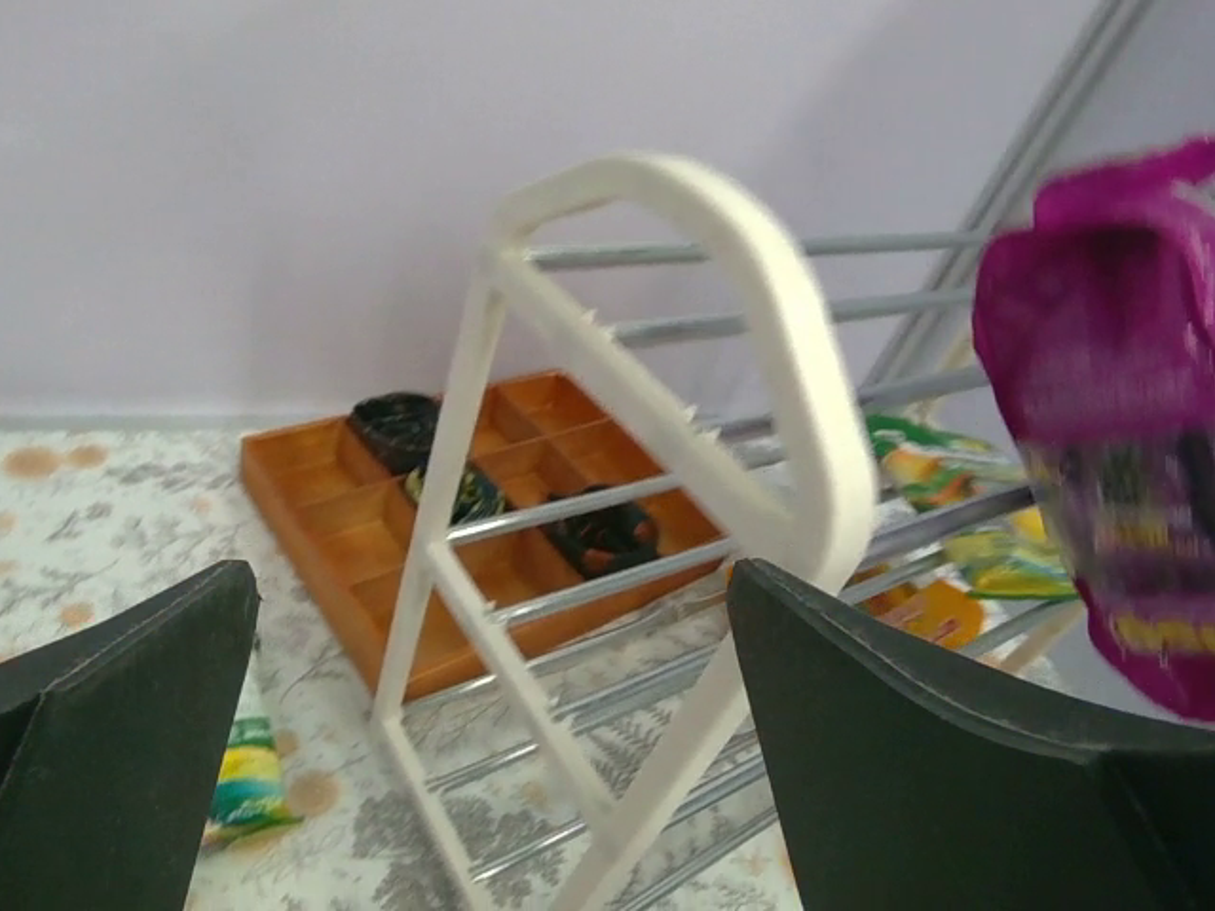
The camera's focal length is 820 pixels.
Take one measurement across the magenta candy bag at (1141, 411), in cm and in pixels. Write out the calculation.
Actual span ≈ 16.3 cm
Edge pixels: (1141, 158), (1141, 689)
Apparent span = 689 - 158 = 531 px
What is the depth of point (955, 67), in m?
0.759
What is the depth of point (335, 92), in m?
0.603
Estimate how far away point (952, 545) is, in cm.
50.6
